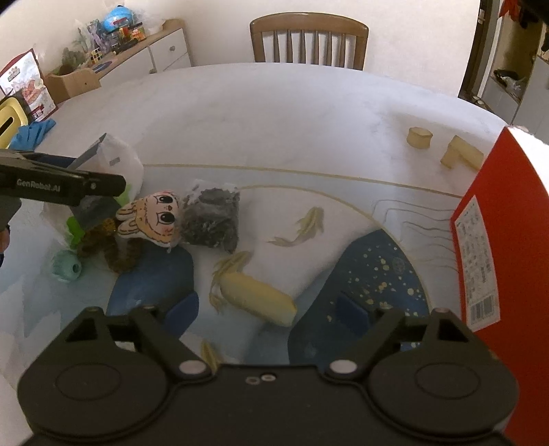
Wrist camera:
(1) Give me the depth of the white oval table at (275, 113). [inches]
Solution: 11.7 inches.
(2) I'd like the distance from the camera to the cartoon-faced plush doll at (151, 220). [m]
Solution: 0.181 metres.
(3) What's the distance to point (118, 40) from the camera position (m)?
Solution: 0.644 metres.
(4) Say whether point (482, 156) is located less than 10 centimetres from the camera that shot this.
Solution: No.
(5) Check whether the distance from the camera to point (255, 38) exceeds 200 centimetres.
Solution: No.
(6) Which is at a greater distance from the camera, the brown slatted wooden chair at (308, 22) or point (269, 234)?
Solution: The brown slatted wooden chair at (308, 22).
